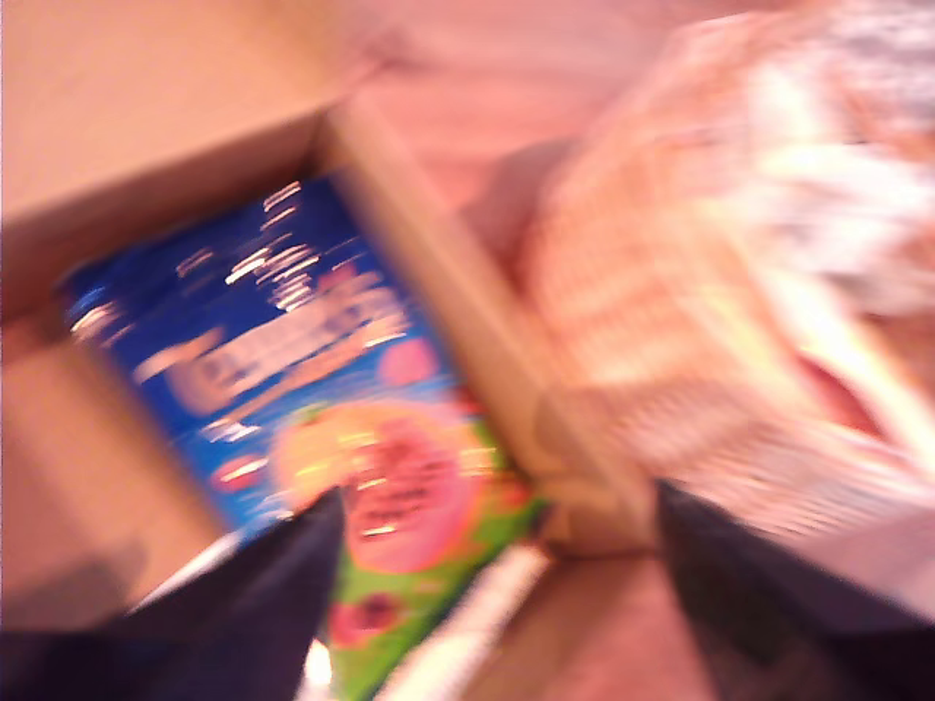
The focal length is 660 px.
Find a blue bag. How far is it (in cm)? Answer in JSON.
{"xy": [323, 396], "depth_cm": 23.4}
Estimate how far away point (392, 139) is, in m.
0.334
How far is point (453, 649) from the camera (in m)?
0.232
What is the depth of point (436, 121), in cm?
35.2
